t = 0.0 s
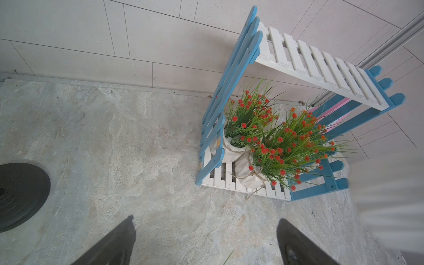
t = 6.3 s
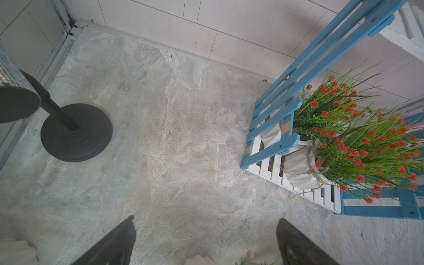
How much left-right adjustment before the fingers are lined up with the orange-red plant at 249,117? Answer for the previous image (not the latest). 89 mm to the right, roughly.
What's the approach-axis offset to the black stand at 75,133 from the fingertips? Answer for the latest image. 194 mm or so.
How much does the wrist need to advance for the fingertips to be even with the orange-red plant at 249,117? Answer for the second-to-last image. The orange-red plant at 249,117 is 228 mm ahead.
